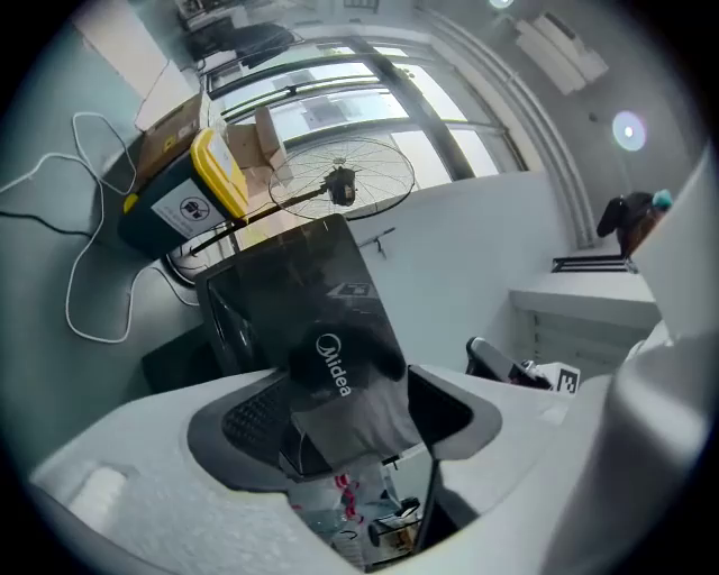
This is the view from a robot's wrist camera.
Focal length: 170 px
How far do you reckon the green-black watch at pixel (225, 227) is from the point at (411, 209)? No green-black watch in view, so I can't say.
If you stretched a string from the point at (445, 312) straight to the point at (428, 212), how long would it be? about 0.82 meters
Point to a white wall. (472, 247)
